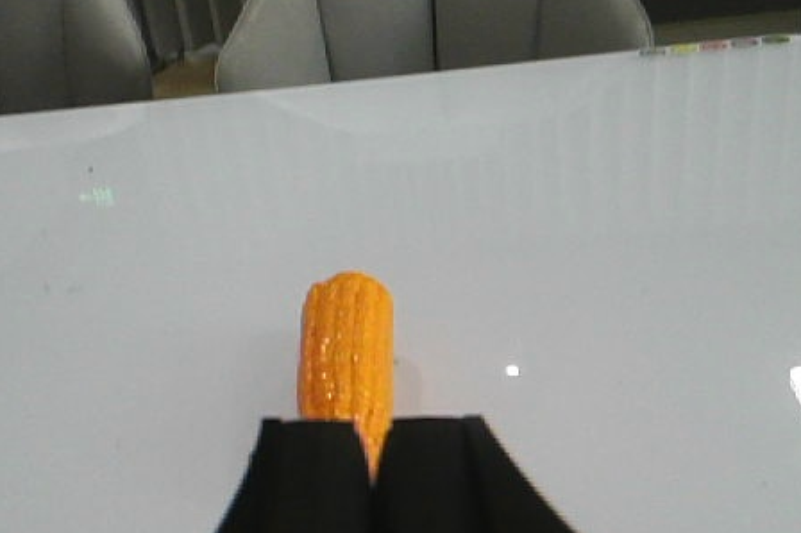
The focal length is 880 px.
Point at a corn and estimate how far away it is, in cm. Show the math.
Pixel: (347, 315)
Edges: (299, 374), (392, 374)
Apparent size = 392 − 299 = 93 px
Physical size ≈ 4.3 cm
Depth = focal length × physical size ÷ apparent size = 880 × 4.3 ÷ 93 = 40.7 cm
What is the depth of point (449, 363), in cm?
44.8
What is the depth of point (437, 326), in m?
0.48
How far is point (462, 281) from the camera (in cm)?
52.0
